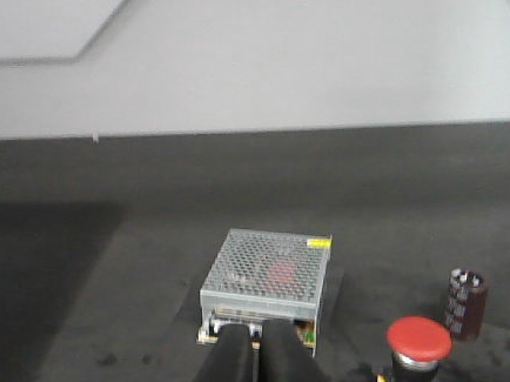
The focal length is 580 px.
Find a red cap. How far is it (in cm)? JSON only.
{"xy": [422, 340], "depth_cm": 36.4}
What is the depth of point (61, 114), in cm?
91.0
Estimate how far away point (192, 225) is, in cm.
65.7
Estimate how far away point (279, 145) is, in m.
0.88
